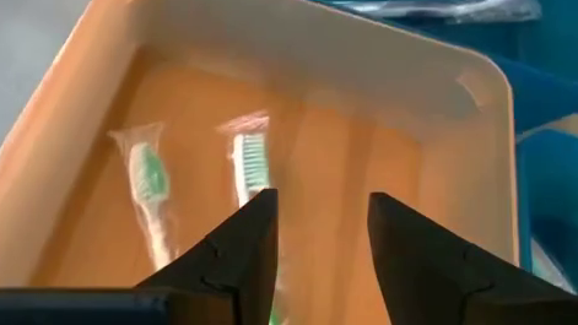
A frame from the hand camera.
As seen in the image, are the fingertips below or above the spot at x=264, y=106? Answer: below
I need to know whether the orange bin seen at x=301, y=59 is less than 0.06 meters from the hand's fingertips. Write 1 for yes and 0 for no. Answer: 0
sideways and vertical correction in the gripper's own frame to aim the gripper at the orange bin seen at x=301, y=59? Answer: left: 0.005 meters, up: 0.026 meters
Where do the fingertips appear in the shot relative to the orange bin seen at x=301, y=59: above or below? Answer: below
